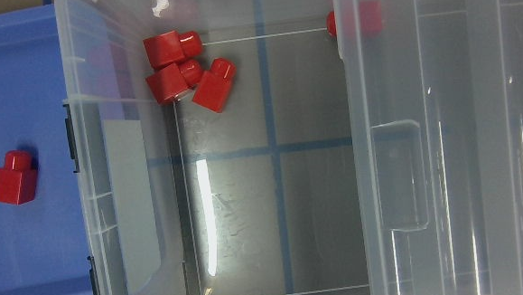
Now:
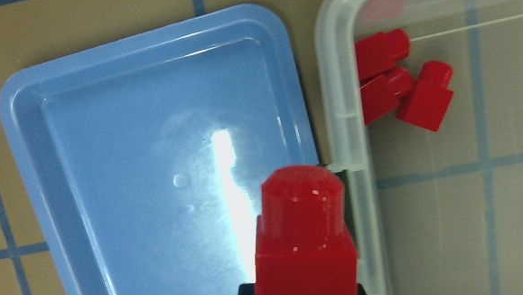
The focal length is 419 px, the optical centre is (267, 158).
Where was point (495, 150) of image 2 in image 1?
[281, 138]
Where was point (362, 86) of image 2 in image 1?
[156, 71]
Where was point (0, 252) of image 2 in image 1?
out of view
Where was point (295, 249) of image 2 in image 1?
out of view
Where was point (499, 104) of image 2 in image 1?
[283, 100]
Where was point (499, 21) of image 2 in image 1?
[282, 33]
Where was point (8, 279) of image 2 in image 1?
out of view
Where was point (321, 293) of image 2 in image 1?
out of view
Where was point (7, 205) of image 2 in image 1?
out of view
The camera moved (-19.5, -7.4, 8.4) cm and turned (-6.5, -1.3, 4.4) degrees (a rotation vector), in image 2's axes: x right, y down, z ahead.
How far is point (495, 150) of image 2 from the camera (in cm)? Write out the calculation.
Same point in image 1: (281, 138)
Lens distortion: small
With the camera's turn undone = (281, 138) rotated by (6.5, 1.3, -4.4) degrees = (287, 88)
Disparity in x = 287 − 495 = -208 px
Pixels from centre = 287 − 267 = 20 px
Depth = (focal length × move right − pixels from centre × move ahead) ÷ disparity = (419 × (-19.5) − 20 × 8.4) ÷ (-208) = (-8170.5 − 168) ÷ (-208) = -8338.5 ÷ (-208) = 40.1 cm
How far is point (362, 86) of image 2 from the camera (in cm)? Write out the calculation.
Same point in image 1: (156, 71)
Lens distortion: small
With the camera's turn undone = (156, 71) rotated by (6.5, 1.3, -4.4) degrees = (155, 29)
Disparity in x = 155 − 362 = -207 px
Pixels from centre = 155 − 267 = -112 px
Depth = (focal length × move right − pixels from centre × move ahead) ÷ disparity = (419 × (-19.5) − (-112) × 8.4) ÷ (-207) = (-8170.5 − (-940.8)) ÷ (-207) = -7229.7 ÷ (-207) = 34.9 cm
